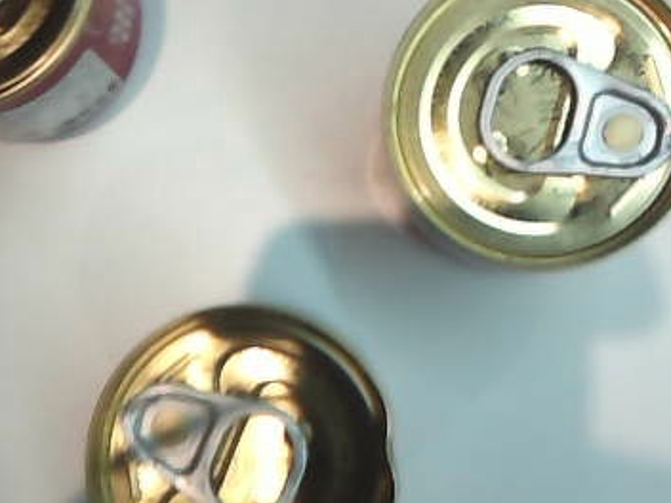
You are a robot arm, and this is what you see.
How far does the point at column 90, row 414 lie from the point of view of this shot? 186 millimetres.
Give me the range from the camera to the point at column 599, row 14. 151 millimetres.
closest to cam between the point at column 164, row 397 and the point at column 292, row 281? The point at column 164, row 397.
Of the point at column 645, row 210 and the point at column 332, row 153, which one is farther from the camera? The point at column 332, row 153.
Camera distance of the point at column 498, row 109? 151 millimetres.
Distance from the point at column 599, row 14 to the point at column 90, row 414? 129 millimetres.
